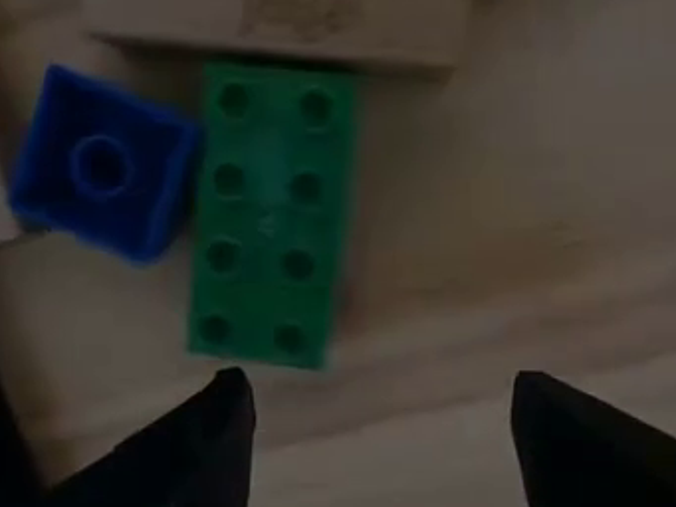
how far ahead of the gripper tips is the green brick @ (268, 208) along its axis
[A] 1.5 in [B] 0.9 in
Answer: [A]
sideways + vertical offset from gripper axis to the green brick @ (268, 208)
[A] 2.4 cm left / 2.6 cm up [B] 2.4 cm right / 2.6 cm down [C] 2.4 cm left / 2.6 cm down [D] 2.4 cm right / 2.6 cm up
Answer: [A]
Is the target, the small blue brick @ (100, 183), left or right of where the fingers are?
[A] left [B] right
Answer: [A]
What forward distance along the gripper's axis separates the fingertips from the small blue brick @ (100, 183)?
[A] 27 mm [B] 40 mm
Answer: [B]
